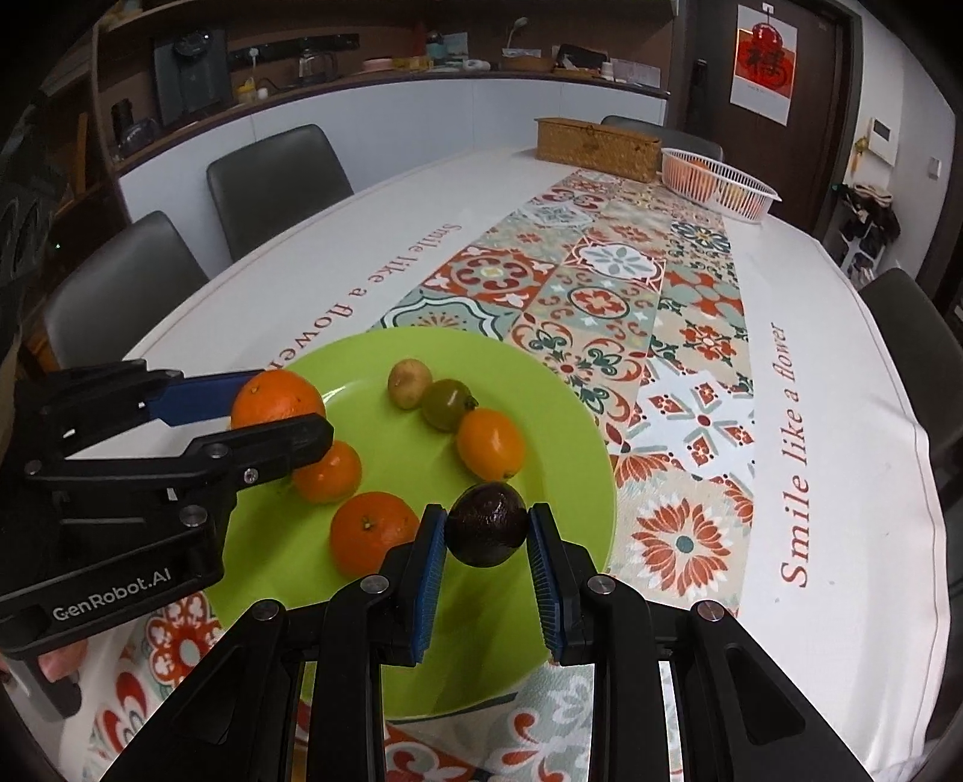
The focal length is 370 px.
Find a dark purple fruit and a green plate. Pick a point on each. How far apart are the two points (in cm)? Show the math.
Dark purple fruit: pixel (486, 525), depth ≈ 10.9 cm
Green plate: pixel (486, 642), depth ≈ 12.7 cm
Gap in the image plane ≈ 5.6 cm
Depth gap = 12.7 - 10.9 = 1.8 cm
Total distance = √(gap in the image plane² + depth gap²) = √(5.6² + 1.8²) = 5.9 cm
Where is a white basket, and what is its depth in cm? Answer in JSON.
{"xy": [710, 183], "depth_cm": 48.2}
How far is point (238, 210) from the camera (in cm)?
63.5
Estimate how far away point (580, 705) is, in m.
0.119
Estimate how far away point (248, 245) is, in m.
0.690
